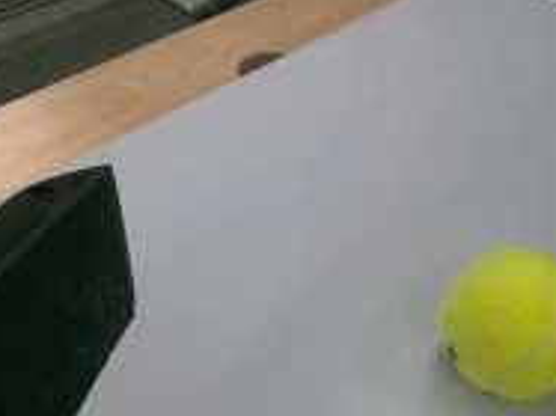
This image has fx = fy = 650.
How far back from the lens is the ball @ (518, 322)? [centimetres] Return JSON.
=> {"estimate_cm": 24.6}
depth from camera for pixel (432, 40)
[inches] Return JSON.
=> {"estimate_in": 19.9}
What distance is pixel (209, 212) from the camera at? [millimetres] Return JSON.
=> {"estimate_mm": 367}
